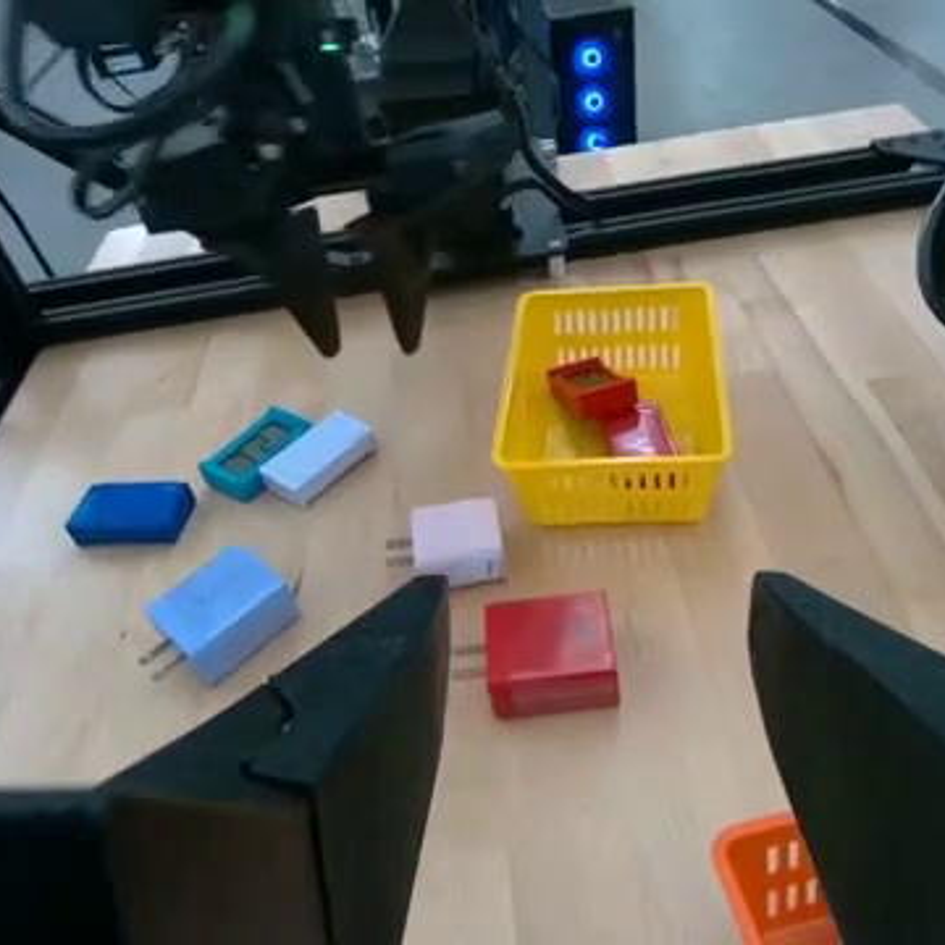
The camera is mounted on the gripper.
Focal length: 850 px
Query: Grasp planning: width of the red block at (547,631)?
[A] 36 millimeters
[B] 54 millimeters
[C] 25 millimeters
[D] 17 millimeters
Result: [B]
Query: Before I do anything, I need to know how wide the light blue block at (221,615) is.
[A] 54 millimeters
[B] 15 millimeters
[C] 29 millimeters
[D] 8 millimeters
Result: [A]
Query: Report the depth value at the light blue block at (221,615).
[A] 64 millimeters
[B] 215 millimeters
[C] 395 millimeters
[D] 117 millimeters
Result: [C]
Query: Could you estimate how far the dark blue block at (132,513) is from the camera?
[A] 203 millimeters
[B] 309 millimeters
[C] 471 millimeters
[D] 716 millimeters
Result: [C]
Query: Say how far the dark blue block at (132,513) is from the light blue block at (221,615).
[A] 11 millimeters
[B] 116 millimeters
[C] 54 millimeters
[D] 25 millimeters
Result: [B]
